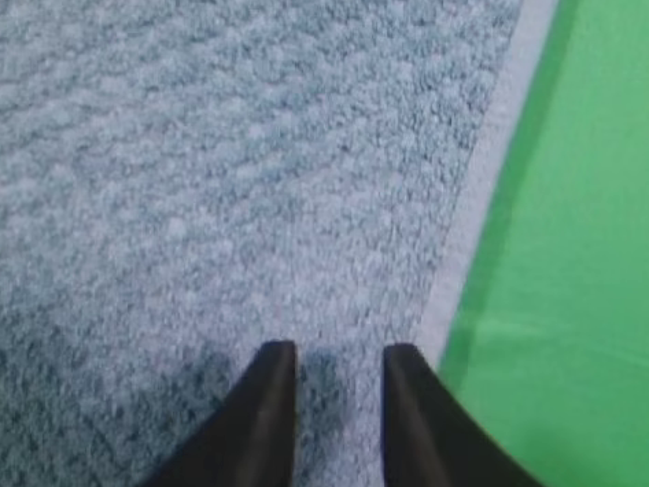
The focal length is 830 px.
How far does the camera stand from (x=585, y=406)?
0.18 m

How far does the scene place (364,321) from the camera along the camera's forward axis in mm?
174

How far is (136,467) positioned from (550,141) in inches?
4.37

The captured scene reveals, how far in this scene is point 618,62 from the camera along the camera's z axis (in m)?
0.17

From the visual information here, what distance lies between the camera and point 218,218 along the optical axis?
17.1 centimetres

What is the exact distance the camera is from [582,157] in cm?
17.3

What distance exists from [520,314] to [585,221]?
0.02 metres

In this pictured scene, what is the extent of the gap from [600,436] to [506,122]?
0.07m

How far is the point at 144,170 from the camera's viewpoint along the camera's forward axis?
0.558 feet

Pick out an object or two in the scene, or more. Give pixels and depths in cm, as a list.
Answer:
- towel [173, 118]: 16.8 cm

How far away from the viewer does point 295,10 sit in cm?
16.6

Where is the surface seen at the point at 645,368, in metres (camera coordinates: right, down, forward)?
(0.069, 0.027, 0.180)

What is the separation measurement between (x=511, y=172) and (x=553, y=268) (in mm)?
23

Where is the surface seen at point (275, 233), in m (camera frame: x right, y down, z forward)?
(-0.010, -0.002, 0.171)

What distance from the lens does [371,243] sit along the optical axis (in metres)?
0.17
